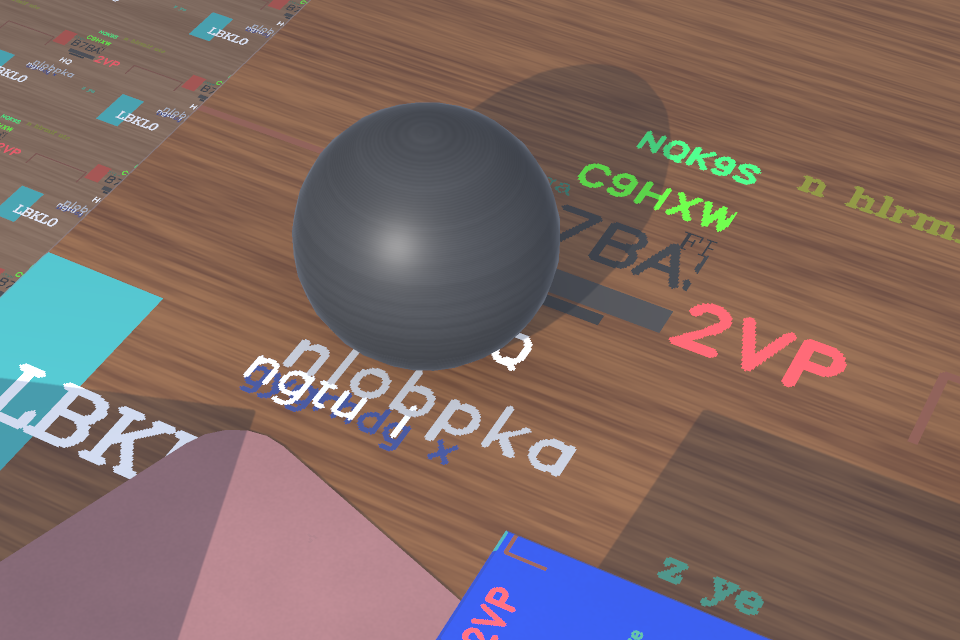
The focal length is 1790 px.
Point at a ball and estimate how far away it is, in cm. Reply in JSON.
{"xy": [426, 236], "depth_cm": 35.2}
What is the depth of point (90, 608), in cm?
34.5
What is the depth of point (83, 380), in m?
0.389
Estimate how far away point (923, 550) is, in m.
0.359
